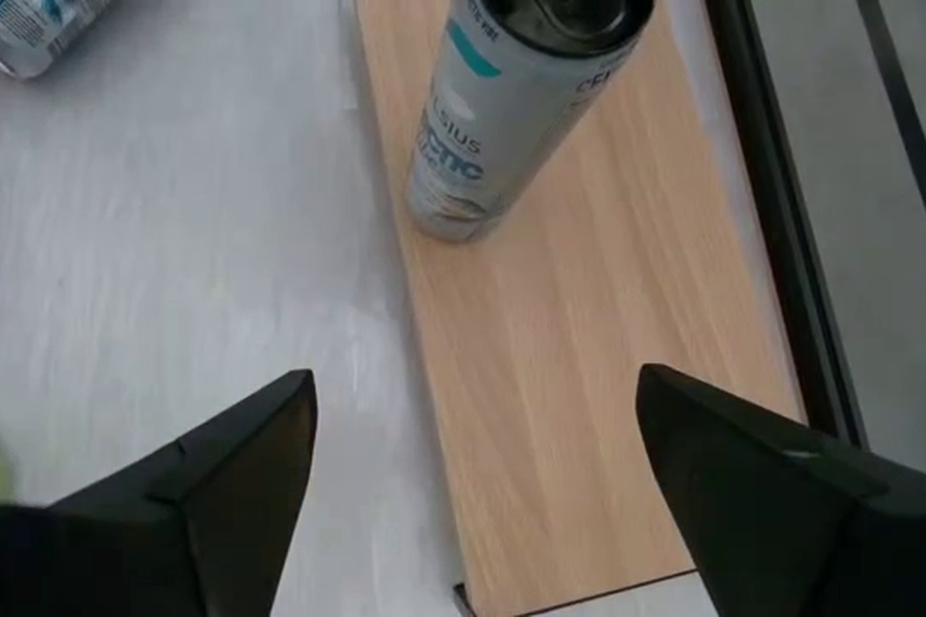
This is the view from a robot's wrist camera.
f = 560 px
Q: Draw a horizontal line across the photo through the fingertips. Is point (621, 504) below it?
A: Yes.
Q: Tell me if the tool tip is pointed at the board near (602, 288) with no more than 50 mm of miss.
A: No.
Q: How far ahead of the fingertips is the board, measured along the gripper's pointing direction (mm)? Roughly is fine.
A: 199 mm.
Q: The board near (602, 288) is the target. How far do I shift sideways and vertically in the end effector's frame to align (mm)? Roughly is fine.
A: 87 mm to the right, then 43 mm down.
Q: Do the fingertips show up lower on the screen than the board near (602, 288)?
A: Yes.
